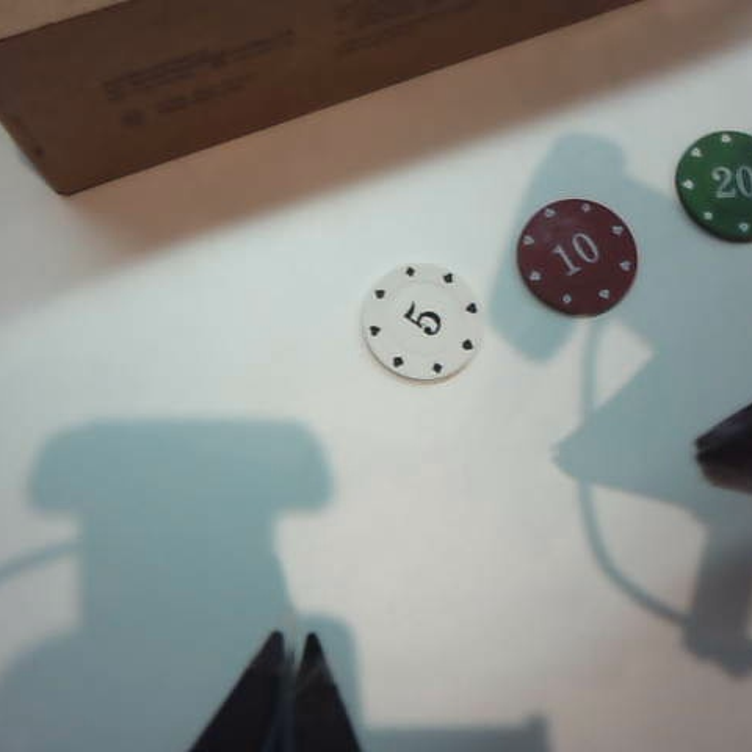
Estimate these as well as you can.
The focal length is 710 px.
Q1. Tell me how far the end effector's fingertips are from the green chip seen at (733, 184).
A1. approximately 0.226 m

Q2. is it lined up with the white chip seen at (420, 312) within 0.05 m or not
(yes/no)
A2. yes

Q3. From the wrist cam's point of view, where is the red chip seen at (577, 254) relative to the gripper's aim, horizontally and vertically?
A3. 0.079 m to the right, 0.001 m up

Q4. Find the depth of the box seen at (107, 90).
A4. approximately 0.200 m

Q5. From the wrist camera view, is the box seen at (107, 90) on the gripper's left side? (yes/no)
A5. yes

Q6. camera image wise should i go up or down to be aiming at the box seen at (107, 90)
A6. up

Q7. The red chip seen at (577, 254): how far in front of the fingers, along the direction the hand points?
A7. approximately 0.161 m

